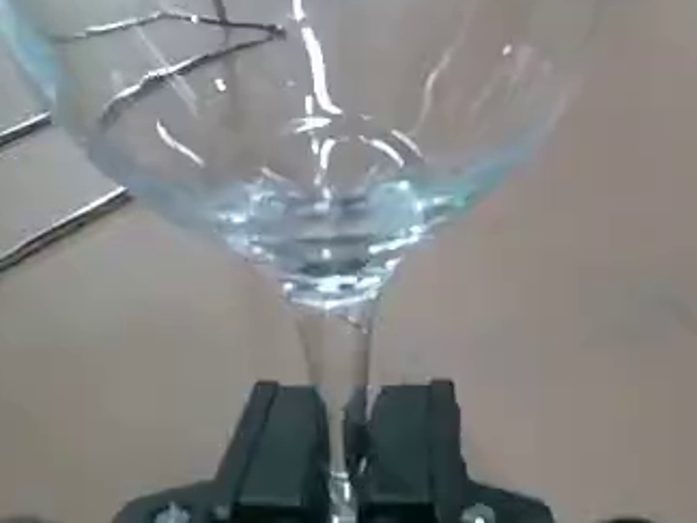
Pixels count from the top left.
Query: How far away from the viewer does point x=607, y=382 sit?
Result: around 8.8 in
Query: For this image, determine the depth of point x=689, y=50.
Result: around 15.8 in
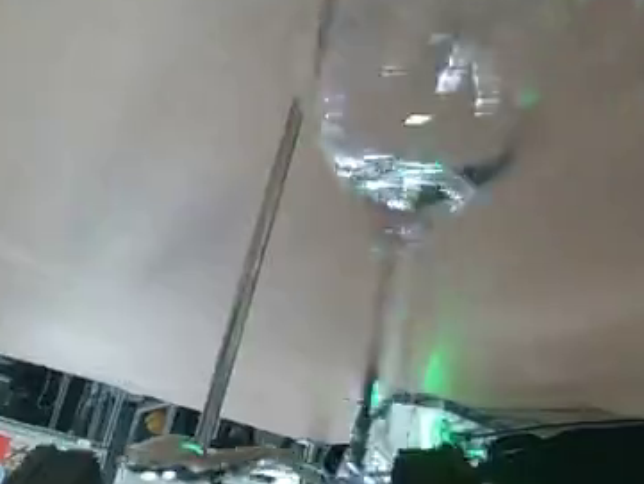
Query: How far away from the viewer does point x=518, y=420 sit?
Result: around 42.0 in
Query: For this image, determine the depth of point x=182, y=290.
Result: around 32.7 in
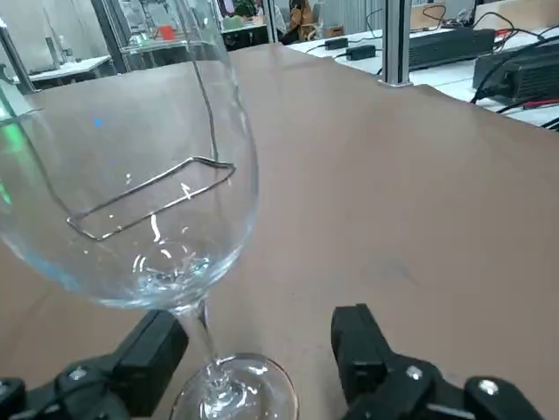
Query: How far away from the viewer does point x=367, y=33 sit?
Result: around 62.3 in
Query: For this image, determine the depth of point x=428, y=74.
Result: around 30.6 in
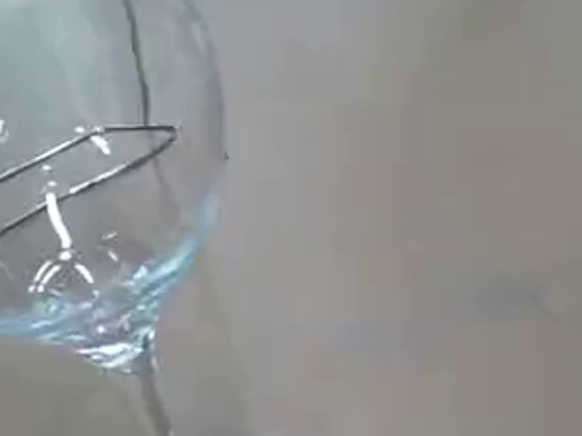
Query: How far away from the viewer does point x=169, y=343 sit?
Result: around 12.4 in
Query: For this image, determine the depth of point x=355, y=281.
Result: around 12.9 in
